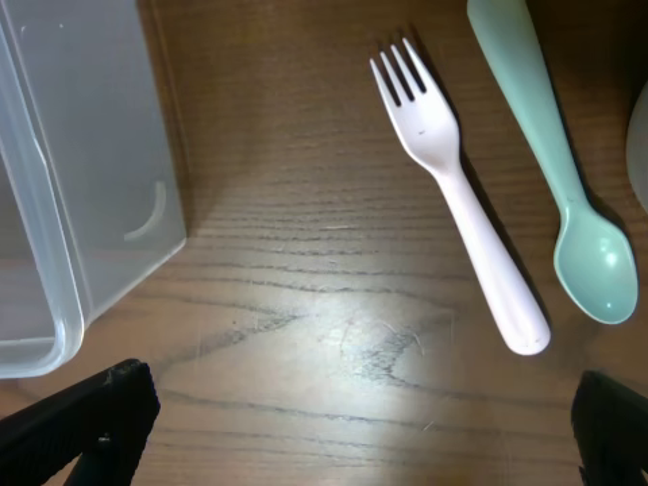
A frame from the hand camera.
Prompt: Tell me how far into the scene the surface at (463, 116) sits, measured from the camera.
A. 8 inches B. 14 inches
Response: A

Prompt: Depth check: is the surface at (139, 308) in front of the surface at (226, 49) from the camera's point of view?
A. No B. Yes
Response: A

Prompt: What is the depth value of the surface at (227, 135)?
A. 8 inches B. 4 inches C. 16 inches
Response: A

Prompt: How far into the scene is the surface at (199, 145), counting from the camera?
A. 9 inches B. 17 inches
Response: A

